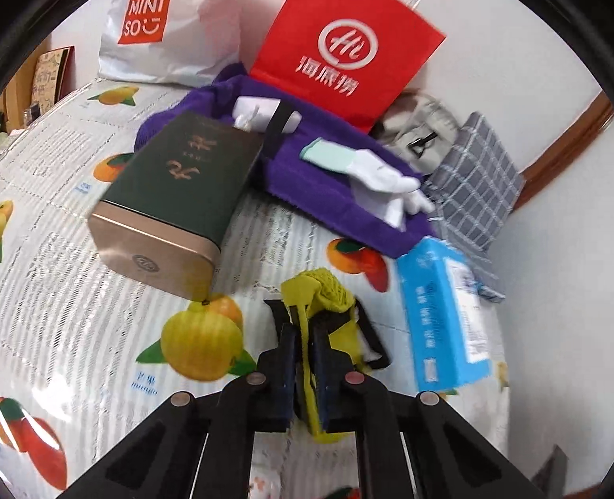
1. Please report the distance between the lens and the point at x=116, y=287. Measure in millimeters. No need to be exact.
125mm
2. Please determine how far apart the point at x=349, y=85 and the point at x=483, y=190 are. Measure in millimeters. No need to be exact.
312mm
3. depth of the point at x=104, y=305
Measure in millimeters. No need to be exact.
115mm
